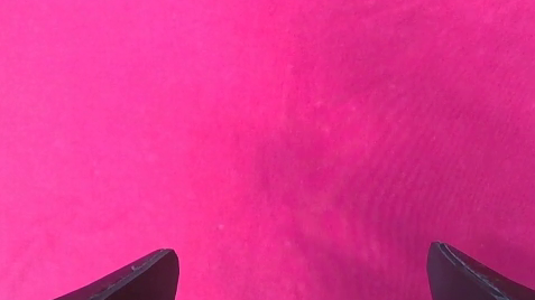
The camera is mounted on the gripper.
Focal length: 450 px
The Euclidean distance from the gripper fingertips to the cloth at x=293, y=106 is 9 cm.
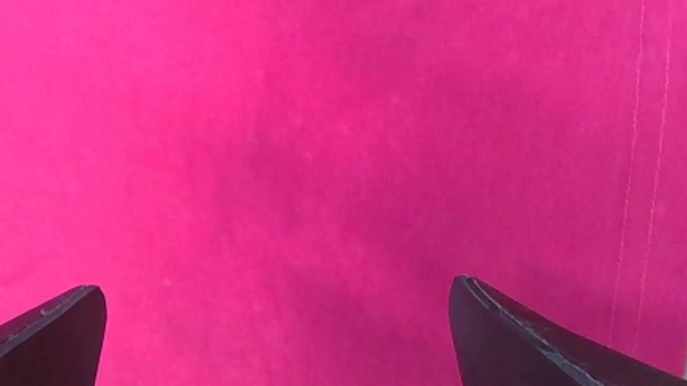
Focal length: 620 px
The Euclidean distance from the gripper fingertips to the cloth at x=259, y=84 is 9 cm.
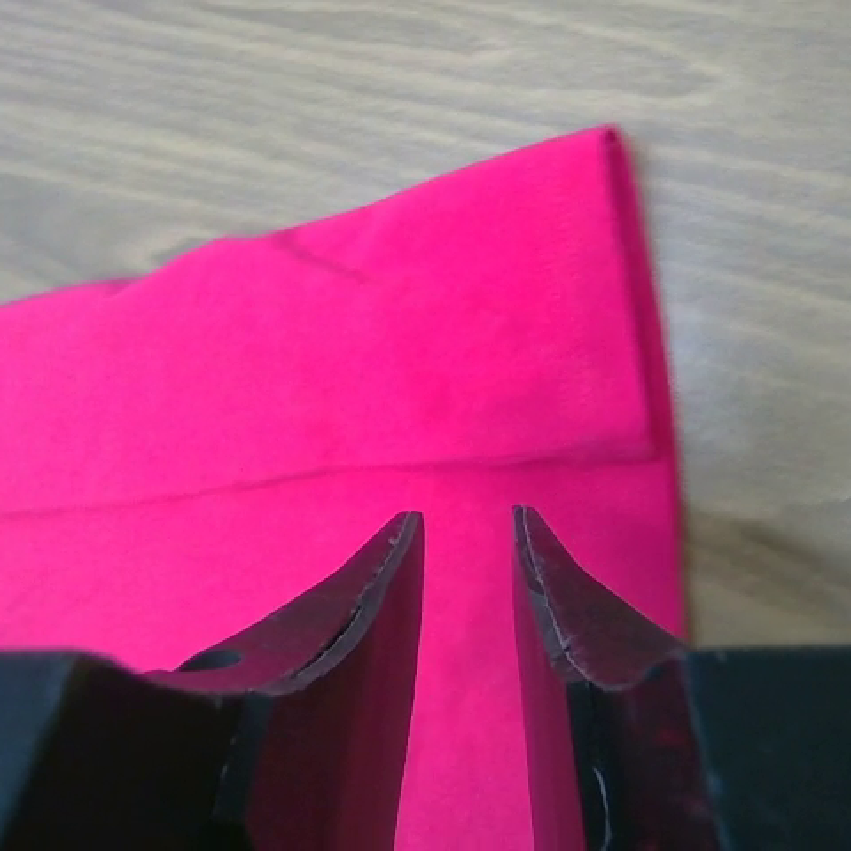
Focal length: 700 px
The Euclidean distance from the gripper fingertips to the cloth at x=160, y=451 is 18 cm.
